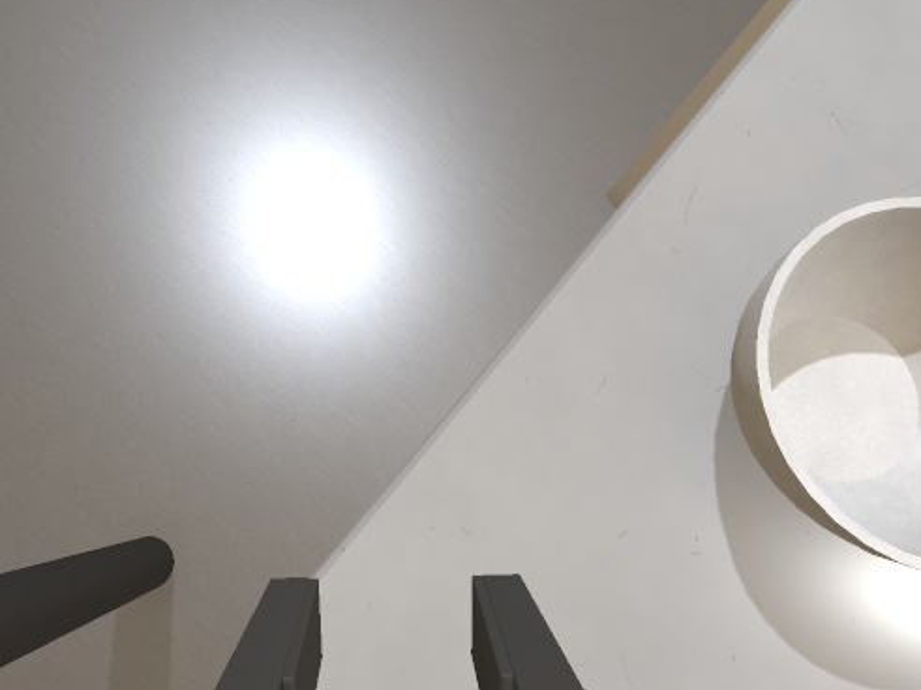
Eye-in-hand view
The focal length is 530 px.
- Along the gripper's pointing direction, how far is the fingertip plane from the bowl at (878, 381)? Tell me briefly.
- Looks like 6.0 cm.
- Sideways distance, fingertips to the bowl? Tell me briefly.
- About 15.9 cm right.
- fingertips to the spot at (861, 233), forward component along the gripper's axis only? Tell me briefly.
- 5.2 cm from the fingertips.
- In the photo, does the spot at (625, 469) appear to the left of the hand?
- no
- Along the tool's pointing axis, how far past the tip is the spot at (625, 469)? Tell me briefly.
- About 5.1 cm along the axis.
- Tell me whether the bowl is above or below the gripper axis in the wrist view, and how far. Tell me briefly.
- Estimate: 4.6 cm up.
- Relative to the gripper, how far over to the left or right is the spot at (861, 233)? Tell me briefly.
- Maybe 13.9 cm right.
